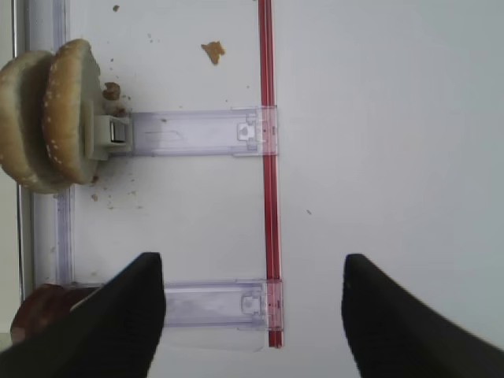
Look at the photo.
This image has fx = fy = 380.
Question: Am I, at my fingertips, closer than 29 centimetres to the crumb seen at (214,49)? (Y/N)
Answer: Y.

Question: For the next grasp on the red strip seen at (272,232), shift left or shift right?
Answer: Right.

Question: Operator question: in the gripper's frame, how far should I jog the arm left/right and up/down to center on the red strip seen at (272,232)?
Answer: 1.5 centimetres right; 7.8 centimetres down.

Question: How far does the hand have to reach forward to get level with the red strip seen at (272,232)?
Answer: 16.7 centimetres.

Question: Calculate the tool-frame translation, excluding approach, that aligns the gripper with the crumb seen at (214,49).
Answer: 3.0 centimetres left; 5.6 centimetres up.

